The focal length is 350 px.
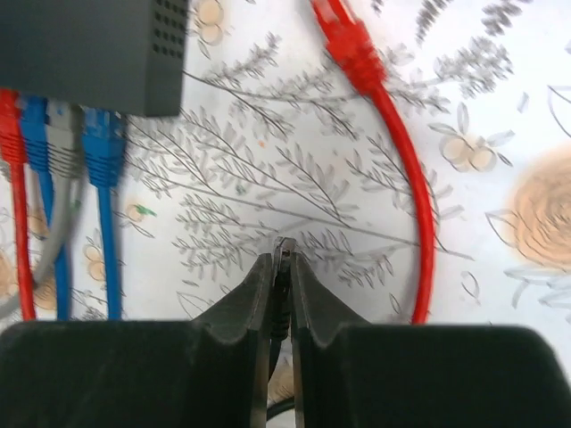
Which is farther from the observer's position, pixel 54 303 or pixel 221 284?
pixel 54 303

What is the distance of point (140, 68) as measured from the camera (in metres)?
0.118

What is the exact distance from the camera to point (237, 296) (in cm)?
9.7

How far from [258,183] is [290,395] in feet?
0.354

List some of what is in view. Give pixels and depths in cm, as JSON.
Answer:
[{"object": "loose red plug", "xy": [343, 40], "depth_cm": 11.3}, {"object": "grey plug", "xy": [62, 147], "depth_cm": 14.4}, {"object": "thin black plug", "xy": [284, 252], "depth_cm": 14.7}]

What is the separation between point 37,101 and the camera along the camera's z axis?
14.1 centimetres

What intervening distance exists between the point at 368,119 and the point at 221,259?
0.288ft

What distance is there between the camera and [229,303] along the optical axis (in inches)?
3.60

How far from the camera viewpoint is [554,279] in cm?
13.1

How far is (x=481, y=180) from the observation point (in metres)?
0.127

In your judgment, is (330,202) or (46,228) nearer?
(330,202)

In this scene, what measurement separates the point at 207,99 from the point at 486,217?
0.118 m

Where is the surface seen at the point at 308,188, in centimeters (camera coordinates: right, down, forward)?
(0.9, -1.2, 14.3)

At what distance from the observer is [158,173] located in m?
0.156

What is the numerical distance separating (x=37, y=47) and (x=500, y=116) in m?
0.166

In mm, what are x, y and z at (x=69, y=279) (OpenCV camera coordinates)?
(-115, 33, 184)

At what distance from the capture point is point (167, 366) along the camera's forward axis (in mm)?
33

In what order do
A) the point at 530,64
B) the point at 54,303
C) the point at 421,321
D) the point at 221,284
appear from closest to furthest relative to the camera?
1. the point at 530,64
2. the point at 421,321
3. the point at 221,284
4. the point at 54,303
